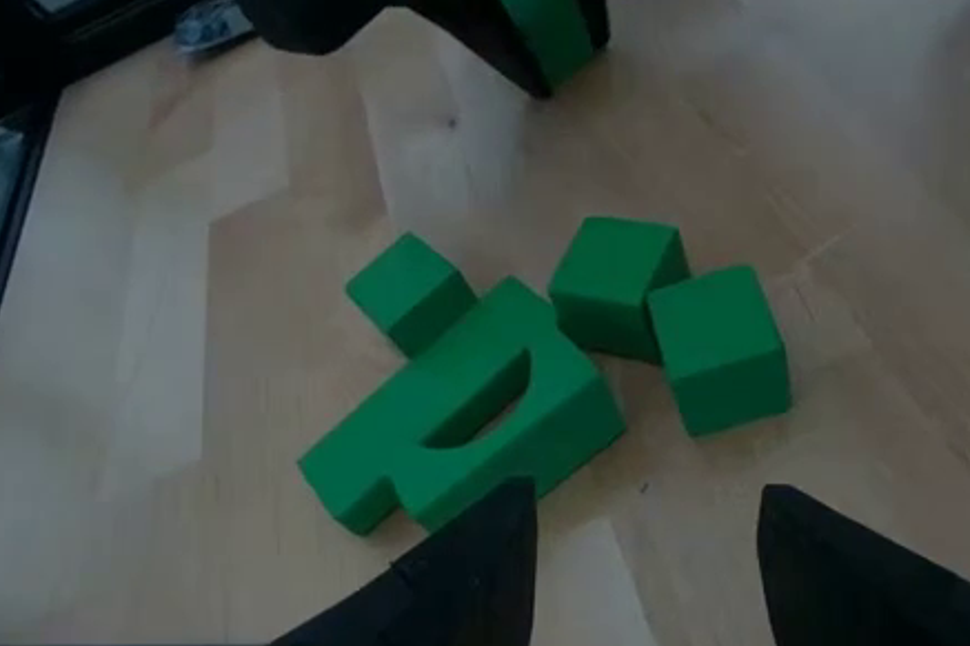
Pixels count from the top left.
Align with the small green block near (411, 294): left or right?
left
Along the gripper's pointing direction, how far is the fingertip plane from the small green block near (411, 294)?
approximately 123 mm
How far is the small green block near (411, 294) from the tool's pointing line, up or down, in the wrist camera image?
5 mm up
